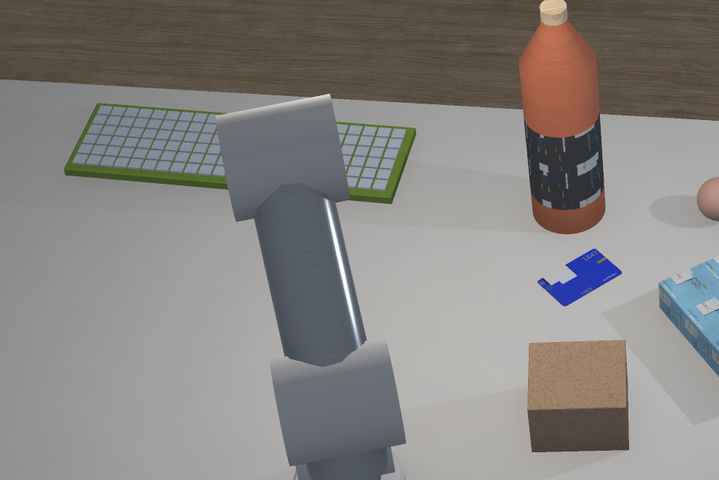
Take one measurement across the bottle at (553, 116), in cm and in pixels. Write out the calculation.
Physical span ≈ 8.7 cm
Opposite edges: (523, 119), (599, 114)
Span in pixels = √((599 − 523)² + (119 − 114)²) = 76 px
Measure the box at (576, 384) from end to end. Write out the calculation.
Physical span ≈ 11.9 cm
Opposite edges: (576, 341), (578, 451)
Span in pixels = √((578 − 576)² + (451 − 341)²) = 110 px
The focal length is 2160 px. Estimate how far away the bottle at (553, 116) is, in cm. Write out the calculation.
Distance = focal length × physical span / span in pixels = 2160 × 8.7 / 76 = 247.3 cm
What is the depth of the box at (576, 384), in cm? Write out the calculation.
Distance = focal length × physical span / span in pixels = 2160 × 11.9 / 110 = 233.7 cm
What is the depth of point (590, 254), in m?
2.556
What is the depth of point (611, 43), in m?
4.023
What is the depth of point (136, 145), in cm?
277.9
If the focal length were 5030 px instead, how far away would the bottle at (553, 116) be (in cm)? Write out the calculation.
Distance = focal length × physical span / span in pixels = 5030 × 8.7 / 76 = 575.8 cm
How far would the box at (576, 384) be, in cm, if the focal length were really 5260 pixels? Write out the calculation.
Distance = focal length × physical span / span in pixels = 5260 × 11.9 / 110 = 569.0 cm
